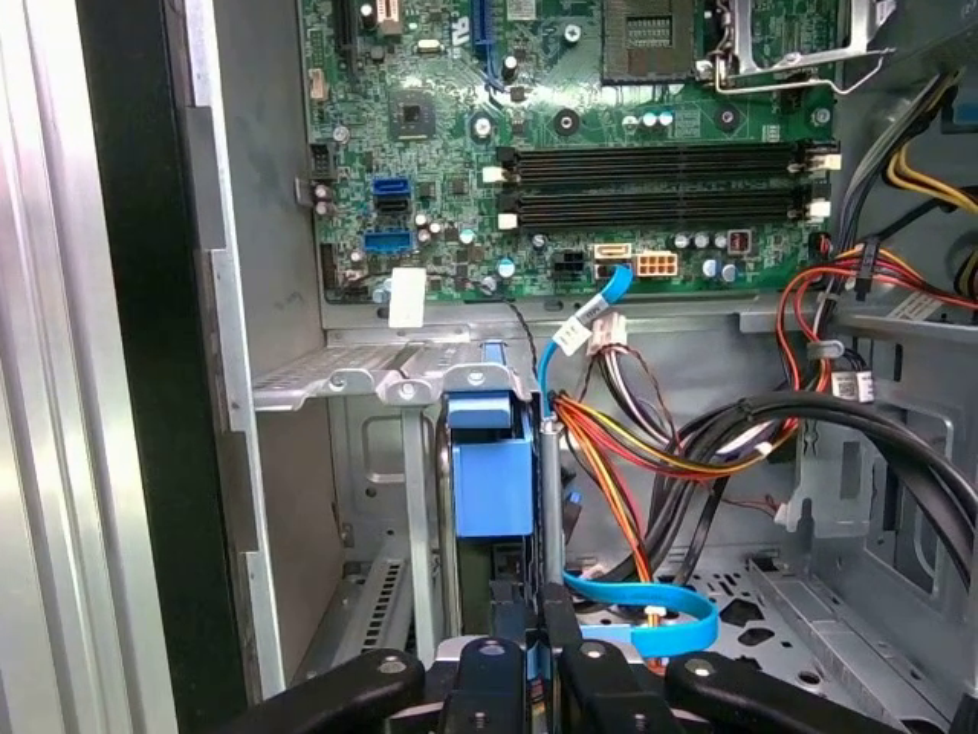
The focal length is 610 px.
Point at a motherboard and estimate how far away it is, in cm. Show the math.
Location: (514, 149)
Endpoints: (310, 152), (831, 141)
Size in the image = √((831 − 310)² + (152 − 141)²) = 521 px
Physical size ≈ 23.9 cm
Depth = focal length × physical size ÷ size in the image = 610 × 23.9 ÷ 521 = 28.0 cm
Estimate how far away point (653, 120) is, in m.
0.27
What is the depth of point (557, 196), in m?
0.28
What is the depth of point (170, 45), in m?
0.13
